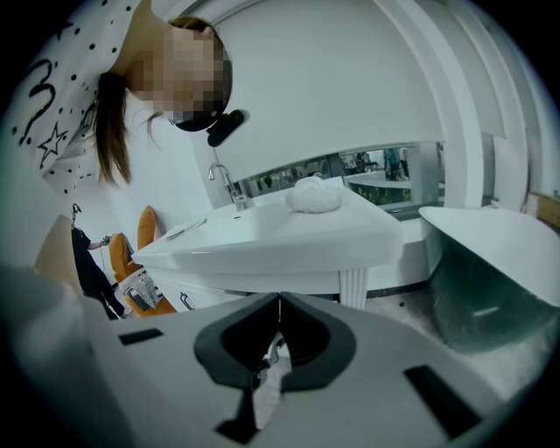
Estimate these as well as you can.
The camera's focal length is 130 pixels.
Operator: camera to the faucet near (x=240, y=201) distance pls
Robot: 64.8 centimetres from the camera.
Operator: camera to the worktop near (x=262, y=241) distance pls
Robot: 17.7 centimetres from the camera.
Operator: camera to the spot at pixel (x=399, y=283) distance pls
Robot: 67.5 centimetres from the camera.
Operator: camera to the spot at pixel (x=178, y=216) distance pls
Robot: 90.9 centimetres from the camera.
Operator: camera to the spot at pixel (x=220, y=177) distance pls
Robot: 86.8 centimetres from the camera.
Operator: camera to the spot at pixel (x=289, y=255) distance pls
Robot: 16.5 centimetres from the camera.
